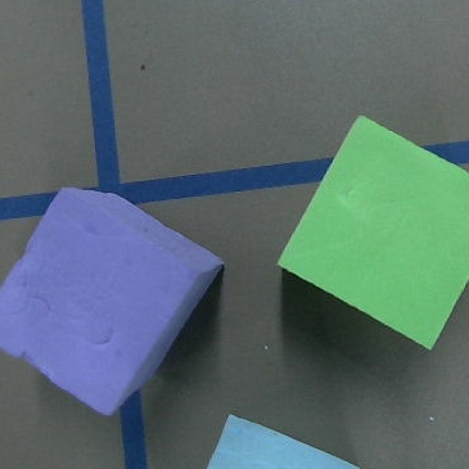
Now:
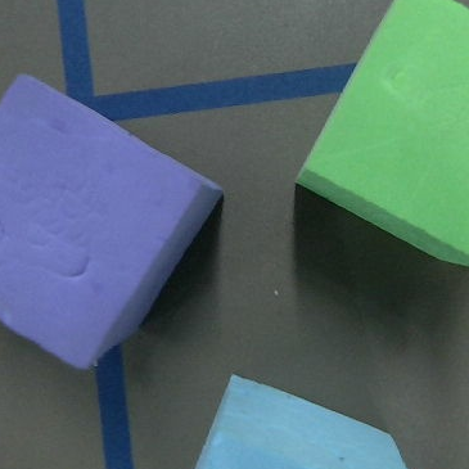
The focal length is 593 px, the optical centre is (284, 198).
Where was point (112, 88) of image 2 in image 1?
[134, 176]
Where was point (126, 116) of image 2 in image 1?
[145, 200]
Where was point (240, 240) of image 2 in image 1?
[237, 303]
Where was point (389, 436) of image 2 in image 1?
[358, 468]
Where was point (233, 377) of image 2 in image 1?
[230, 417]
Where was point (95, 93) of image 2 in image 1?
[121, 181]
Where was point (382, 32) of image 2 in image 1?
[338, 159]
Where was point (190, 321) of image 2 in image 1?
[196, 369]
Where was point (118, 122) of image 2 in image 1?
[139, 205]
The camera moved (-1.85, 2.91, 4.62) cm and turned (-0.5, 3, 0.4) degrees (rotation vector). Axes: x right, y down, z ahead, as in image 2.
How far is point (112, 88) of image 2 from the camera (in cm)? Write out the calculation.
Same point in image 1: (134, 176)
Lens distortion: small
Corrected for the turn = (134, 176) rotated by (0.5, -3, -0.4) degrees = (100, 172)
Disparity in y = 172 - 88 = 84 px
Pixels from centre = 172 - 198 = -26 px
Depth = (focal length * move down - pixels from centre * move ahead) / disparity = (593 * 2.91 - (-26) * 4.62) / 84 = (1725.63 - (-120.12)) / 84 = 1845.75 / 84 = 22.0 cm
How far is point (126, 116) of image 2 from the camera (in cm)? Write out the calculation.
Same point in image 1: (145, 200)
Lens distortion: small
Corrected for the turn = (145, 200) rotated by (0.5, -3, -0.4) degrees = (112, 196)
Disparity in y = 196 - 116 = 80 px
Pixels from centre = 196 - 198 = -2 px
Depth = (focal length * move down - pixels from centre * move ahead) / disparity = (593 * 2.91 - (-2) * 4.62) / 80 = (1725.63 - (-9.24)) / 80 = 1734.87 / 80 = 21.7 cm
